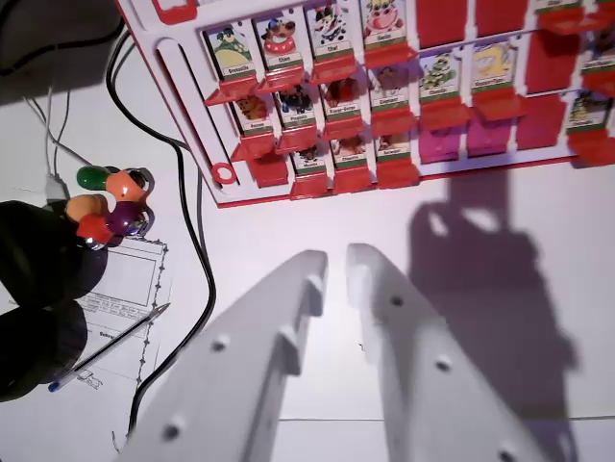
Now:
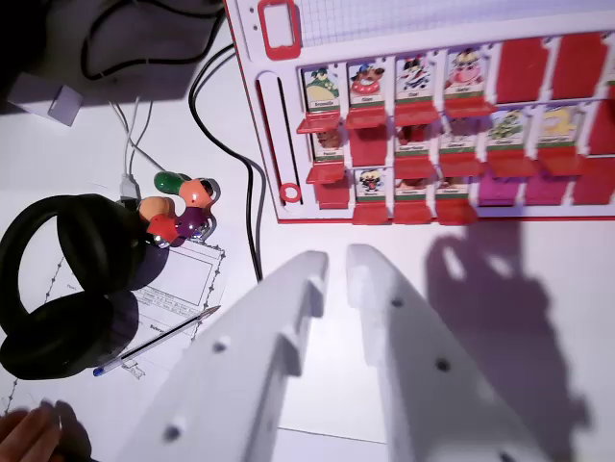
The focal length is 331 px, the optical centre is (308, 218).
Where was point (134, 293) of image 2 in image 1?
[77, 301]
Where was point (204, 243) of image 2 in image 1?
[143, 238]
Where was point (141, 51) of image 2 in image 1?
[51, 36]
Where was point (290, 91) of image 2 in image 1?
[196, 58]
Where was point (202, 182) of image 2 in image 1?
[130, 173]
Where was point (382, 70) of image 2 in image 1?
[293, 24]
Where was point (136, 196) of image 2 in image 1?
[65, 197]
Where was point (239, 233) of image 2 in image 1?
[178, 223]
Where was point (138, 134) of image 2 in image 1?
[59, 128]
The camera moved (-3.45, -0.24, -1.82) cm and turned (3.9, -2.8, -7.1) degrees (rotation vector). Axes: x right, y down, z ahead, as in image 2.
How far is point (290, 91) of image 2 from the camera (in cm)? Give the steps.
Same point in image 1: (196, 58)
Lens distortion: small
Without the rotation = (196, 58) rotated by (-3.9, 2.8, 7.1) degrees = (235, 76)
Disparity in x = 235 − 290 = -55 px
Pixels from centre = 235 − 308 = -73 px
Depth = (focal length × move right − pixels from centre × move ahead) / disparity = (331 × (-3.45) − (-73) × (-1.82)) / (-55) = (-1141.95 − 132.86) / (-55) = -1274.81 / (-55) = 23.2 cm
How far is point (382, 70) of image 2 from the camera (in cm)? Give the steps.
Same point in image 1: (293, 24)
Lens distortion: small
Without the rotation = (293, 24) rotated by (-3.9, 2.8, 7.1) degrees = (331, 54)
Disparity in x = 331 − 382 = -51 px
Pixels from centre = 331 − 308 = 23 px
Depth = (focal length × move right − pixels from centre × move ahead) / disparity = (331 × (-3.45) − 23 × (-1.82)) / (-51) = (-1141.95 − (-41.86)) / (-51) = -1100.09 / (-51) = 21.6 cm
